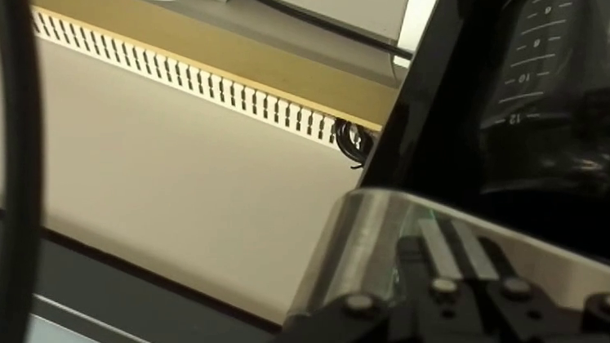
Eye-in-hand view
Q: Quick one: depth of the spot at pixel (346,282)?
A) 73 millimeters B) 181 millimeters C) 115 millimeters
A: B)
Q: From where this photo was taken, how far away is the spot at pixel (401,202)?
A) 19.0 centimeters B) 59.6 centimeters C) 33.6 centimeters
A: A)
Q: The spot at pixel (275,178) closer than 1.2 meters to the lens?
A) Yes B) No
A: A)
